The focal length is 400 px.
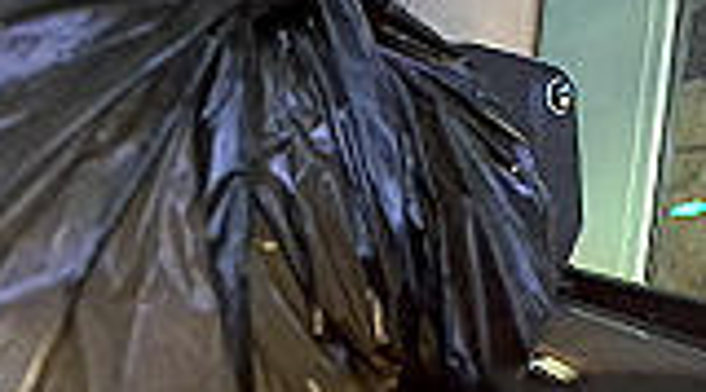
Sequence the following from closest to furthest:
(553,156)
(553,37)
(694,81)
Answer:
(553,156) < (694,81) < (553,37)

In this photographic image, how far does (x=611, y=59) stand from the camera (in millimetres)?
750

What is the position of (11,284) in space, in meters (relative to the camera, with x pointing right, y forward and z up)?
(-0.095, 0.112, -0.024)

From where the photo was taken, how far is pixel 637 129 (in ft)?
2.33

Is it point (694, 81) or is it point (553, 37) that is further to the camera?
point (553, 37)

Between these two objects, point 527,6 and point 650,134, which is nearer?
point 650,134

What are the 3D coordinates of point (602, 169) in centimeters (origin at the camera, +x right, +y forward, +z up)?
(47.3, 75.4, 5.0)

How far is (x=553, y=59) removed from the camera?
2.848 feet

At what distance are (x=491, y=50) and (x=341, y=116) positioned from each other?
0.51 meters

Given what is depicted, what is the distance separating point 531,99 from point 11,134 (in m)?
0.61

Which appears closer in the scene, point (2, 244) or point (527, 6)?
point (2, 244)

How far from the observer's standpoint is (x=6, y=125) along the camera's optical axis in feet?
0.40

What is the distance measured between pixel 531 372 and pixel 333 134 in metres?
0.11

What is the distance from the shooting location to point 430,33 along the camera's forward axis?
0.14 metres

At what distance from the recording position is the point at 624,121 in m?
0.73

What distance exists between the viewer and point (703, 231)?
2.405ft

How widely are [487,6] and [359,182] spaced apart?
90.1 centimetres

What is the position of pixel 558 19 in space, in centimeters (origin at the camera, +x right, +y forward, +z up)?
(44.3, 85.7, 38.2)

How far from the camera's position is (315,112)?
13.7 centimetres

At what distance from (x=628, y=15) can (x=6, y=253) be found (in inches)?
36.34

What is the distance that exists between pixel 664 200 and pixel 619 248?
0.392 feet

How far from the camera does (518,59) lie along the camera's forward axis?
0.58m

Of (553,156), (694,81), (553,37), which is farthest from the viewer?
(553,37)
